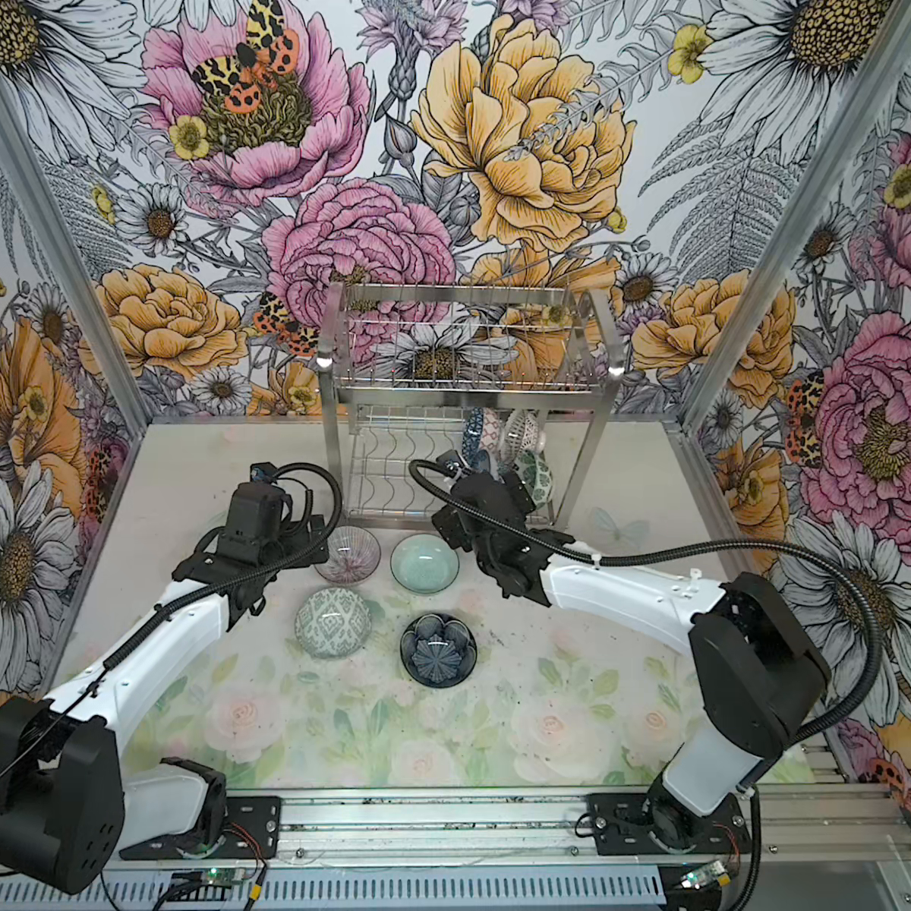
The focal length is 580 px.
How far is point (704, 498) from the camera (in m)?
1.137
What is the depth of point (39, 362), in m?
0.914
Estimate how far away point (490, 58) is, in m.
0.778
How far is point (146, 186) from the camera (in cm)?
89.3
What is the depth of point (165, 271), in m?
0.998
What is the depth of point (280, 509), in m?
0.681
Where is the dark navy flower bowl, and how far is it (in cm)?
(438, 650), 89.6 cm
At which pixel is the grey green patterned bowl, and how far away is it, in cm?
(332, 622), 92.5 cm
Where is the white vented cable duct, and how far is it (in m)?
(284, 890), 0.714 m
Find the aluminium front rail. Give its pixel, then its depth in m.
(826, 827), 0.773 m
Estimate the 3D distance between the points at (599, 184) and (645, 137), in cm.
8.4
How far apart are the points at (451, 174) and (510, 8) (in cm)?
21.0
